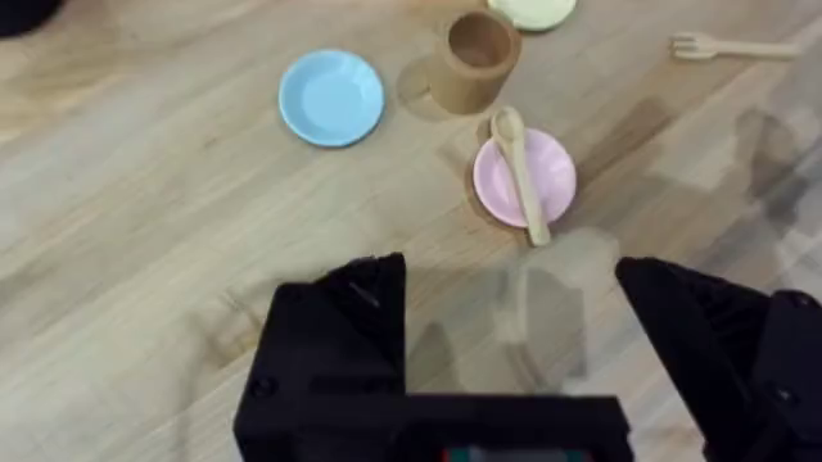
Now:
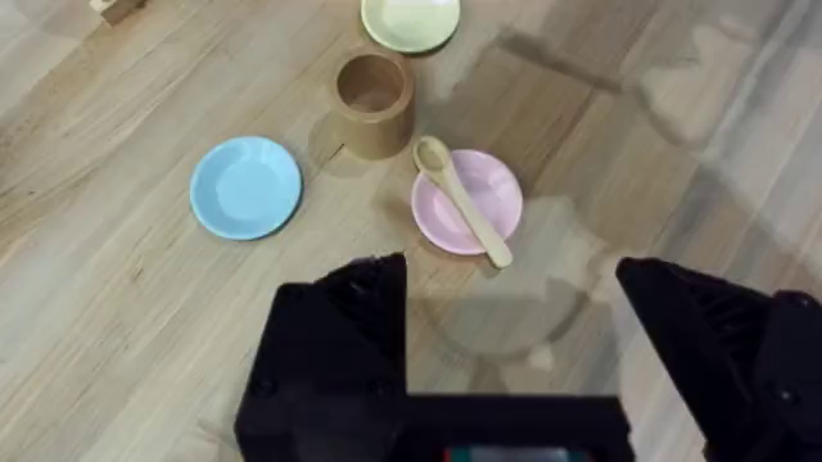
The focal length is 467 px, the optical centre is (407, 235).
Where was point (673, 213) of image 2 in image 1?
[703, 251]
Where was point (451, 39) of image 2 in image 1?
[558, 27]
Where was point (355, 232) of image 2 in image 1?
[415, 171]
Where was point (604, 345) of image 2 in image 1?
[602, 343]
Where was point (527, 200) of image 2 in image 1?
[578, 195]
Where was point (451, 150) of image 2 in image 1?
[525, 127]
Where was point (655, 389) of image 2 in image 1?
[634, 395]
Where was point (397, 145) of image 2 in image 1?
[476, 107]
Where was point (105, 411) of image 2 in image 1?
[149, 252]
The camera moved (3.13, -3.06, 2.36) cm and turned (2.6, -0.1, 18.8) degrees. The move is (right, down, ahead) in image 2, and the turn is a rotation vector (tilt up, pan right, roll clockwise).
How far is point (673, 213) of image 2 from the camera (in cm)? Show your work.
Match in image 1: (703, 251)
Lens distortion: small
With the camera's turn undone = (703, 251) rotated by (-2.6, 0.1, -18.8) degrees = (696, 175)
Parallax in y = 175 - 213 = -38 px
Pixels from centre = 175 - 235 = -60 px
Depth = (focal length · move down - pixels from centre · move ahead) / parallax = (467 · (-3.06) - (-60) · 2.36) / (-38) = (-1429.02 - (-141.6)) / (-38) = -1287.42 / (-38) = 33.9 cm
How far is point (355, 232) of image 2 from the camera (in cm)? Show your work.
Match in image 1: (415, 171)
Lens distortion: small
With the camera's turn undone = (415, 171) rotated by (-2.6, 0.1, -18.8) degrees = (398, 193)
Parallax in x = 398 - 355 = 43 px
Pixels from centre = 398 - 407 = -9 px
Depth = (focal length · move right - pixels from centre · move ahead) / parallax = (467 · 3.13 - (-9) · 2.36) / 43 = (1461.71 - (-21.24)) / 43 = 1482.95 / 43 = 34.5 cm
